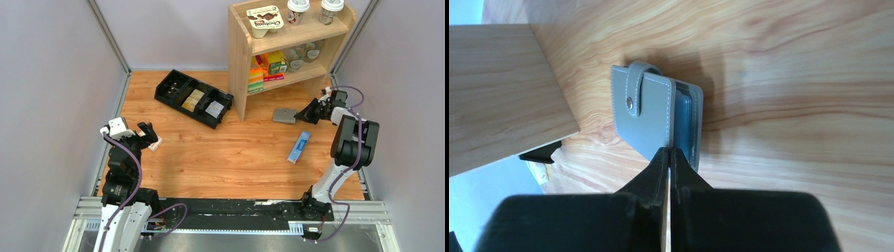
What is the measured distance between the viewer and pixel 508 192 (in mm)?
847

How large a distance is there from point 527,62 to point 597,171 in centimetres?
20.1

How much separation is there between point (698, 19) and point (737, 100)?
0.057m

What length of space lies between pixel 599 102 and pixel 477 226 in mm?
870

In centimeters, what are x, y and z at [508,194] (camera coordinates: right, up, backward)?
(-61.1, -26.2, -84.4)

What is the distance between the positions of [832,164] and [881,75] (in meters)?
0.046

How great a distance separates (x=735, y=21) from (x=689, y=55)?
0.040 m

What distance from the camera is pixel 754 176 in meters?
0.150

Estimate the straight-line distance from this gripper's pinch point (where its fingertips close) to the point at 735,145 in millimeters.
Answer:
51

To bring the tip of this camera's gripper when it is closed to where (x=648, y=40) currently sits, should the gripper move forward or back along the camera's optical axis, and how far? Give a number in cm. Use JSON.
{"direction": "forward", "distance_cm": 3.0}

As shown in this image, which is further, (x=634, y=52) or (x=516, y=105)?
(x=516, y=105)

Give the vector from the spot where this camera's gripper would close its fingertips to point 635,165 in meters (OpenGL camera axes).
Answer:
(-0.034, -0.030, -0.116)

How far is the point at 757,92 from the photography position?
0.130m

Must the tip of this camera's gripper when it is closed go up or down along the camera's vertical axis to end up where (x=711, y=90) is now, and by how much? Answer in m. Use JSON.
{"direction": "up", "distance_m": 0.041}

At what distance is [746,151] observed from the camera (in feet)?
0.484

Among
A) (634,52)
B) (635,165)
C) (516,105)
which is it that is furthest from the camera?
(516,105)

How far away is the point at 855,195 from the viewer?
11.1cm

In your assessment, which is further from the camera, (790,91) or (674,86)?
(674,86)

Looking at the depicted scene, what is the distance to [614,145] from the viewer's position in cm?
28.6

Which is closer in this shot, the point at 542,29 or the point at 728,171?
the point at 728,171

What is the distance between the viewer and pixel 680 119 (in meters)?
0.146

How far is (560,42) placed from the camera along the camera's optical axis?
0.993 ft

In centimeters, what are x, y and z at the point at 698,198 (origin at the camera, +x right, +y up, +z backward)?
(0.4, -1.1, -3.3)

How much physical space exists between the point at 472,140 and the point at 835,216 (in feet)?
1.209

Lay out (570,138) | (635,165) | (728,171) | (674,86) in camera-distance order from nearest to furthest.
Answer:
(674,86) < (728,171) < (635,165) < (570,138)

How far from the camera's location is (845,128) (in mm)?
105

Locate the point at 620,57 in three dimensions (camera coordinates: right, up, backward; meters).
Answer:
(-0.047, 0.065, -0.215)
